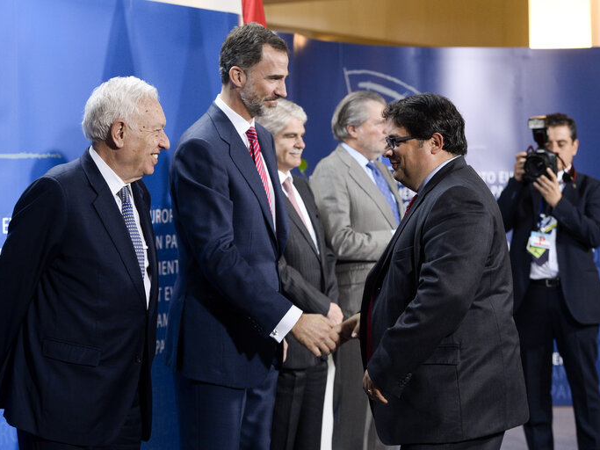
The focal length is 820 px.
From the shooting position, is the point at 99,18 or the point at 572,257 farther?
the point at 572,257

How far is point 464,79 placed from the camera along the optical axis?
5968 millimetres

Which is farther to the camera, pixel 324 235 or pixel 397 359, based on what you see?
pixel 324 235

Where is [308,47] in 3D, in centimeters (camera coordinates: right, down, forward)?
(6, -119, 546)

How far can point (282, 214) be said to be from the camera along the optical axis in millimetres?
3035

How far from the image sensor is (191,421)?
284 cm

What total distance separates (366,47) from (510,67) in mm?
1121

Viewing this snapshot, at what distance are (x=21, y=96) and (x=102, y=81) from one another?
1.31 ft

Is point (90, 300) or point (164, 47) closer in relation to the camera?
point (90, 300)

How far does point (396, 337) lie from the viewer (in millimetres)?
2354

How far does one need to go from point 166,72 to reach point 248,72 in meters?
0.74

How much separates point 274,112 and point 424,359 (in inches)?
71.9

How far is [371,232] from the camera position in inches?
158

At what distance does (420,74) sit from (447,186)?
3.68 metres

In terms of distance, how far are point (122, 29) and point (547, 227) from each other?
2.53 m

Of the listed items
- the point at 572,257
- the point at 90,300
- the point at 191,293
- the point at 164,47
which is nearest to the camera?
the point at 90,300

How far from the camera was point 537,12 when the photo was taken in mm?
6669

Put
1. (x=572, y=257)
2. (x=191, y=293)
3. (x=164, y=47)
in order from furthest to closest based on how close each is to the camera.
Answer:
1. (x=572, y=257)
2. (x=164, y=47)
3. (x=191, y=293)

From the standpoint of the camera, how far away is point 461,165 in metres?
2.52

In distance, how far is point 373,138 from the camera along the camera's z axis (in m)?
4.21

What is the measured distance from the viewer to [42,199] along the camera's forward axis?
89.9 inches

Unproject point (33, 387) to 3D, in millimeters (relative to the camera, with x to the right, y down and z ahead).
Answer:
(-749, 456, 2300)

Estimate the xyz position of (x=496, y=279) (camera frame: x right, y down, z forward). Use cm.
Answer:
(58, 16, 243)
